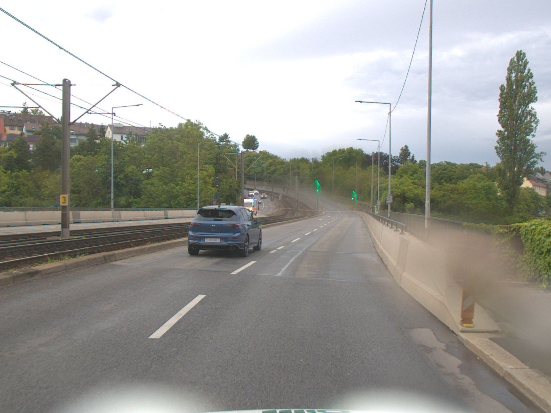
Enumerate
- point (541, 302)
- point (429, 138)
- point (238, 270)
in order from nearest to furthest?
point (541, 302)
point (238, 270)
point (429, 138)

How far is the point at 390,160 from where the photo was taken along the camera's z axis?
5137 cm

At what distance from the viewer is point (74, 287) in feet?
31.1

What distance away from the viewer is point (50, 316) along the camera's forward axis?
23.7 feet

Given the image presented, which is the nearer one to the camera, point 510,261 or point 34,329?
point 34,329

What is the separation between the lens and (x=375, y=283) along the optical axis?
11.5 meters

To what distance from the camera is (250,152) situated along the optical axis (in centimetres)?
5200

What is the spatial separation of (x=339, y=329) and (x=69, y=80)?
17.5 meters

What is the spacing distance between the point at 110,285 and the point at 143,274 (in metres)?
1.78

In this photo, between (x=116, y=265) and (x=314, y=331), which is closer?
(x=314, y=331)

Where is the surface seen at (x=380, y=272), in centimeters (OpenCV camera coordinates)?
(248, 149, 1312)

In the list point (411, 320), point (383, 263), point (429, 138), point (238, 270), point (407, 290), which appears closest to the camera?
point (411, 320)

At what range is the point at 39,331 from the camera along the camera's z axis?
20.9 ft

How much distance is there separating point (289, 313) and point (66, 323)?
2.95m

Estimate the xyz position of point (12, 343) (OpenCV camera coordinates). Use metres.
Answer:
(-2.70, 1.34, 5.72)

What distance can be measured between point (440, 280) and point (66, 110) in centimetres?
1701

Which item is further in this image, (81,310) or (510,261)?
(510,261)

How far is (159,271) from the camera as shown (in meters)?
12.1

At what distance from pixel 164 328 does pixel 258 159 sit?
150ft

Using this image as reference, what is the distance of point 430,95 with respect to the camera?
22.7 m

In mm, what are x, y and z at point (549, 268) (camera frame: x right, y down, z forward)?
(5072, 1096, 10288)

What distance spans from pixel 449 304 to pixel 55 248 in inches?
522

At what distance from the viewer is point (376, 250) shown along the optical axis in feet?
63.6
